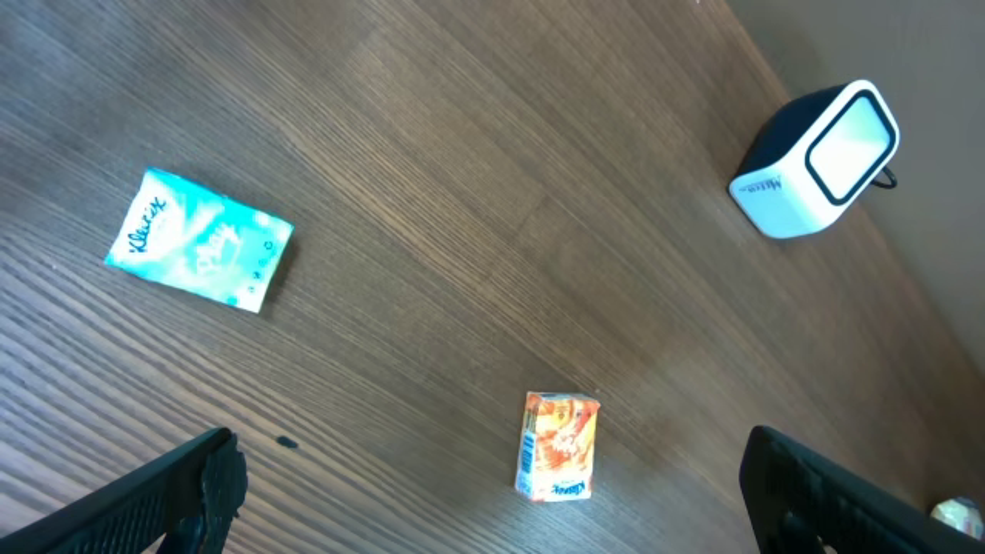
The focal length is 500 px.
What is the Euclidean distance from the gripper fingertips to the crinkled packet at x=200, y=243, in cm? Answer in JSON.
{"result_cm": 22.0}
What is the Euclidean distance from the gripper fingertips to the orange box at x=559, y=414, in cm? Answer in JSON.
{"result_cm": 27.3}
